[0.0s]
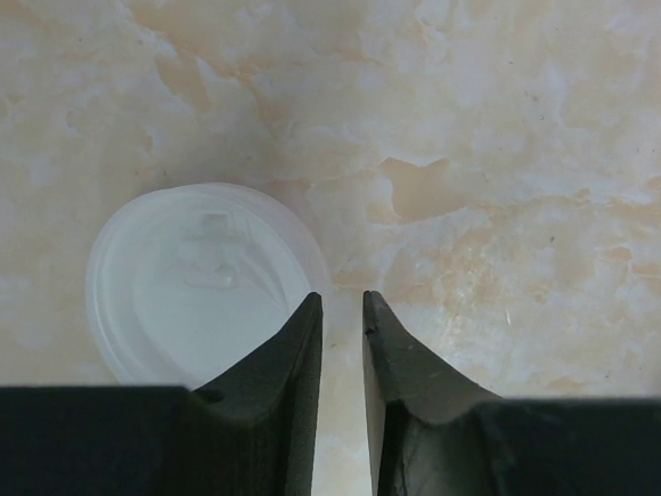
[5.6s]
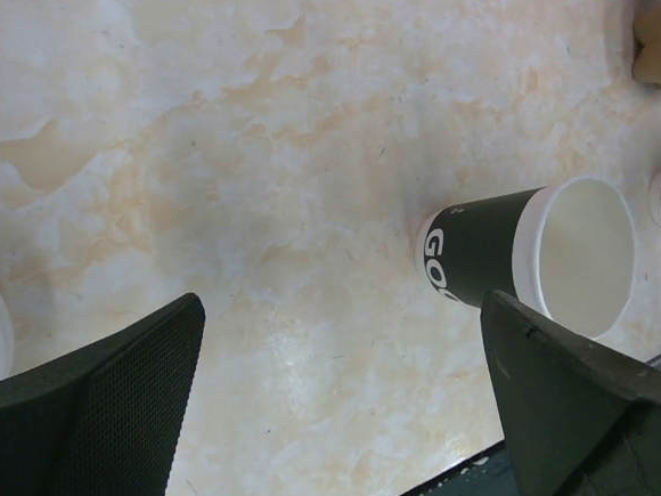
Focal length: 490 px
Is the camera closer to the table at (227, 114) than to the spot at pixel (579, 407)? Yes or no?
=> No
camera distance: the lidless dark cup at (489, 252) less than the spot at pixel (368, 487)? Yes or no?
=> Yes
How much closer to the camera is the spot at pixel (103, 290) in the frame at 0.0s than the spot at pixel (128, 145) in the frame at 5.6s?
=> 4.4 cm
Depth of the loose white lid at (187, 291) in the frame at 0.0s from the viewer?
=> ~20.7 cm
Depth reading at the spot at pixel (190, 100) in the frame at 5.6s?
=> ~26.0 cm
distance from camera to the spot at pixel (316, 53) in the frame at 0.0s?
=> ~21.1 cm
